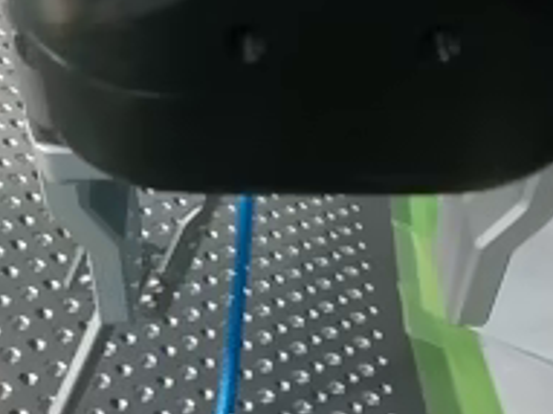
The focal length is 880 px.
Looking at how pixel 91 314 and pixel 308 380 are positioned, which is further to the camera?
pixel 308 380

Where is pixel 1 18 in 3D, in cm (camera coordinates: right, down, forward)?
(-18.0, -12.3, 57.7)

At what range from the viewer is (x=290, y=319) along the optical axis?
0.470 meters

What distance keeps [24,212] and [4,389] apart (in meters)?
0.113

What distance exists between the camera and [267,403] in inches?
16.18

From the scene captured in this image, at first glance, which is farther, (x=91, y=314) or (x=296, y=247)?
(x=296, y=247)

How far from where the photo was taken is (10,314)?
0.383 m

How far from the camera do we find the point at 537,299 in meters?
0.610

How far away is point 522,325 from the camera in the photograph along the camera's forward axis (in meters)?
0.571

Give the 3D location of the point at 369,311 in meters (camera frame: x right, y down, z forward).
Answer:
(0.053, 0.060, 0.507)

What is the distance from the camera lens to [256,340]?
443 millimetres

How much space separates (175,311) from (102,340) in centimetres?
15.7

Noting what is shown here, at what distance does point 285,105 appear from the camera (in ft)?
0.281

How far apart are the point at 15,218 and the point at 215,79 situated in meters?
0.372

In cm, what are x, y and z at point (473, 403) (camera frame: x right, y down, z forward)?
(10.7, 10.7, 48.0)

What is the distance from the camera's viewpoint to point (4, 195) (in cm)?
44.3

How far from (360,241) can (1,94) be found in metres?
0.236

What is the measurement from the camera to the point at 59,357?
376mm

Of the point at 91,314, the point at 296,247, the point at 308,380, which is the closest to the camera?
the point at 91,314

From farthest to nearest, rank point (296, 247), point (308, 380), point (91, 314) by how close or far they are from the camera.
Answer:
1. point (296, 247)
2. point (308, 380)
3. point (91, 314)

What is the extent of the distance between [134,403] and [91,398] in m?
0.020

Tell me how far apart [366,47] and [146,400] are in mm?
320
